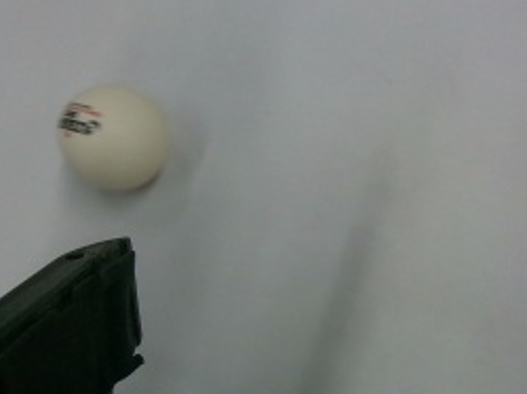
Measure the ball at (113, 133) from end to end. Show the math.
True size ~ 3.7 cm
Endpoints: (113, 87), (113, 188)
Size in pixels = 188 - 87 = 101 px
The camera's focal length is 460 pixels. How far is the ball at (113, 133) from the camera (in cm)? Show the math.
Depth = focal length * true size / size in pixels = 460 * 3.7 / 101 = 16.9 cm
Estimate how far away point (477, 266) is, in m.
0.19
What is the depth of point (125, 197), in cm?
19.7
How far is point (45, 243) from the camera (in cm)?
19.5
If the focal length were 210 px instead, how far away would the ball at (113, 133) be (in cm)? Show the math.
Depth = focal length * true size / size in pixels = 210 * 3.7 / 101 = 7.7 cm
